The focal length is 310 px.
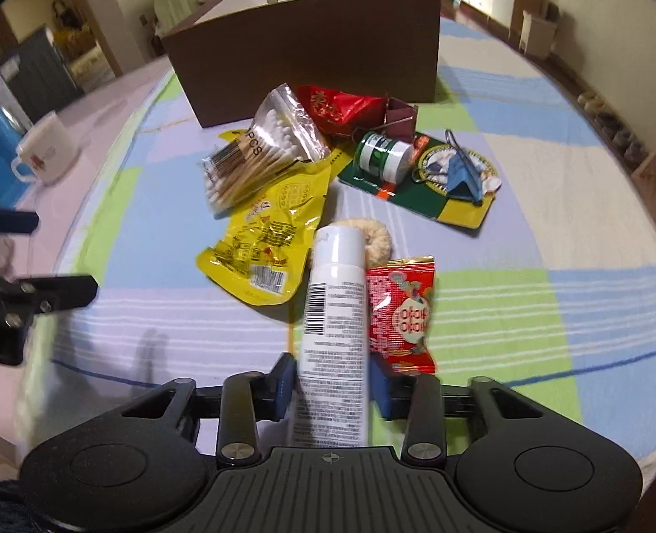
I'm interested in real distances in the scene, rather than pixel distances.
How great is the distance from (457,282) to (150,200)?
0.886 ft

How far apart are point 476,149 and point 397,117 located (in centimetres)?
7.9

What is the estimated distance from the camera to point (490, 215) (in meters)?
0.209

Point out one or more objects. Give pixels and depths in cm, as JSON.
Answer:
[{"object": "checked tablecloth", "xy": [523, 312], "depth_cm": 17.2}]

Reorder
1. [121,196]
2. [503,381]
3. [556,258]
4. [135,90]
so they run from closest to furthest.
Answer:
[503,381]
[556,258]
[121,196]
[135,90]

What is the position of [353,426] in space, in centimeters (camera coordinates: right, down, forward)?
(1.0, 6.3, 11.4)

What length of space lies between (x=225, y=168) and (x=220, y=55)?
0.414 feet

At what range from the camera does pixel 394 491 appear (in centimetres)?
4.4

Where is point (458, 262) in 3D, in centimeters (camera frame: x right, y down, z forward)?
(8.4, -0.3, 19.4)

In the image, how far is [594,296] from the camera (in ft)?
0.550

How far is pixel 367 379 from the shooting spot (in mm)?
125

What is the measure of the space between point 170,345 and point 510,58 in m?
0.548

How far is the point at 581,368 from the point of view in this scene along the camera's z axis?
0.148 m

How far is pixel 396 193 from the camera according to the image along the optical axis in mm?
226

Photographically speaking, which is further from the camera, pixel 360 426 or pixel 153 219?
pixel 153 219

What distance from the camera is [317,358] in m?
0.128

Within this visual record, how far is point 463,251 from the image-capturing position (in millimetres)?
197

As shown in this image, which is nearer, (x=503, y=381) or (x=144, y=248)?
(x=503, y=381)
